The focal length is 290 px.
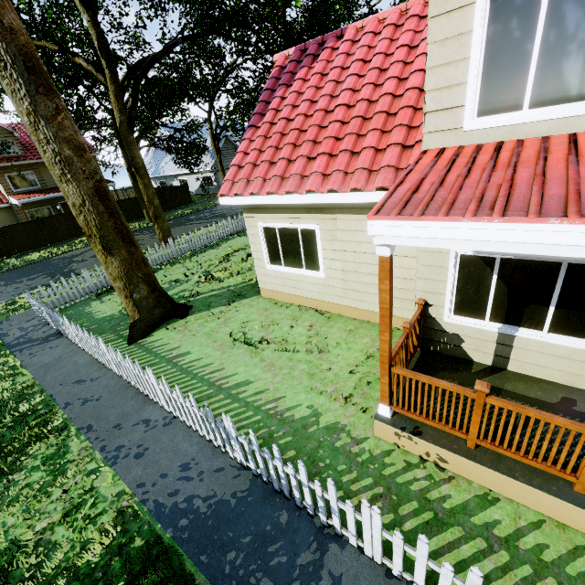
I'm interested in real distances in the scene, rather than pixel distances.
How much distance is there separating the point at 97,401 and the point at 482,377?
301 inches

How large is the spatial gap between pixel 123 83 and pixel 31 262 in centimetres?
1520

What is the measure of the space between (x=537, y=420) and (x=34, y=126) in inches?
435

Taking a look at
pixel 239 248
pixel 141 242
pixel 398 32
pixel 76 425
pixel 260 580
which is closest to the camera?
pixel 260 580

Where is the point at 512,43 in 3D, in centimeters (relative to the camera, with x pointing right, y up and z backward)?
(250, 283, -332)

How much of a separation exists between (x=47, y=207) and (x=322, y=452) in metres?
33.7

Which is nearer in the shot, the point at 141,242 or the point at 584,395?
the point at 584,395

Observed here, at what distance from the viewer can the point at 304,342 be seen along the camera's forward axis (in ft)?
23.1

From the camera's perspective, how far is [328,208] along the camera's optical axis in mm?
6621

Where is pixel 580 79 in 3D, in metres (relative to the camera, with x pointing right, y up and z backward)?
(3.10, 2.29, -3.14)

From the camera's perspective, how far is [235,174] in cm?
769

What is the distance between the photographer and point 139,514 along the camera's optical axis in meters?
4.21

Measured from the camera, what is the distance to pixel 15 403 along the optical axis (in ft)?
22.2

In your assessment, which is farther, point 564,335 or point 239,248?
point 239,248

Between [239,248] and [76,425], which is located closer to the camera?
[76,425]

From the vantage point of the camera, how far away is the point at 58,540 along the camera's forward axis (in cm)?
407

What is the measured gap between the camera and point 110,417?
595 cm

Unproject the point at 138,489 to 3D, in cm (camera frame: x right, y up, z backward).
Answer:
(-238, -304, -452)

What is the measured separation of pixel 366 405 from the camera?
5.18 m

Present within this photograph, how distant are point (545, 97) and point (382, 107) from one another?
2995mm

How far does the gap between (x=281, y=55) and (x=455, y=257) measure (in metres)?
8.03

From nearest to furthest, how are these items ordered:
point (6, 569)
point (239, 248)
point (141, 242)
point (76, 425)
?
1. point (6, 569)
2. point (76, 425)
3. point (239, 248)
4. point (141, 242)

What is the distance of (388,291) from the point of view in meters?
3.51
